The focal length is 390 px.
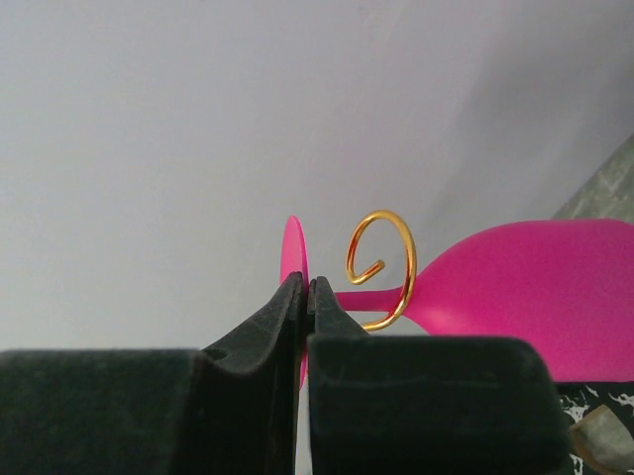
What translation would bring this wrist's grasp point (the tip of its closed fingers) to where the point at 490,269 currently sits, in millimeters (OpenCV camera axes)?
(75, -2, 17)

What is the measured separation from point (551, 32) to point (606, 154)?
0.174 meters

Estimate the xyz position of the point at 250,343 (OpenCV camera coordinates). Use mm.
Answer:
(-15, 23, 81)

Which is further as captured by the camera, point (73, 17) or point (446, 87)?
point (446, 87)

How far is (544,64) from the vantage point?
0.928 ft

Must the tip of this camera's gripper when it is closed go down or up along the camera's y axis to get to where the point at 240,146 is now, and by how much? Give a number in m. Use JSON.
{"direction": "up", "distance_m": 0.078}

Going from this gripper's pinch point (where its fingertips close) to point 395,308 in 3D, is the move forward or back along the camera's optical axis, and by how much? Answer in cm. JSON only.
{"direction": "forward", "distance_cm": 2.4}

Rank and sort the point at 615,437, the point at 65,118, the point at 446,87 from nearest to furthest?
the point at 65,118
the point at 446,87
the point at 615,437

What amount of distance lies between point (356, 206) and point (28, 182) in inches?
9.31

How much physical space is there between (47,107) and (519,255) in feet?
0.862

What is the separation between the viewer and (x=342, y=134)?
0.939 feet

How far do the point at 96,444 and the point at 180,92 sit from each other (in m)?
0.242

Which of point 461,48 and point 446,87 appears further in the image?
point 446,87

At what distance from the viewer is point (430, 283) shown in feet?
0.575

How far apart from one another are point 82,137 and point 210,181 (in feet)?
0.274

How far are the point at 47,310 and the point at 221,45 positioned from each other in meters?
0.263

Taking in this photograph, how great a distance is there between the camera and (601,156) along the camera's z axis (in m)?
0.374

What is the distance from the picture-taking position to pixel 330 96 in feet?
0.863

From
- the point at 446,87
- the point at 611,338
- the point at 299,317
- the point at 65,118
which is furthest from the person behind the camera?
the point at 446,87

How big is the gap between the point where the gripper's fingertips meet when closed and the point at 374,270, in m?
0.052

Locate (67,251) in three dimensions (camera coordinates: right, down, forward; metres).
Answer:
(-0.193, 0.013, 0.290)

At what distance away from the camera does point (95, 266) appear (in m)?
0.306

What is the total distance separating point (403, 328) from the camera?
0.462 meters

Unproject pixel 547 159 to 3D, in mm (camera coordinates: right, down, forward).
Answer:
(207, -70, 360)

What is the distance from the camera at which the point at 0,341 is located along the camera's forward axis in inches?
12.97

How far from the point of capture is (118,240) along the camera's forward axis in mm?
297
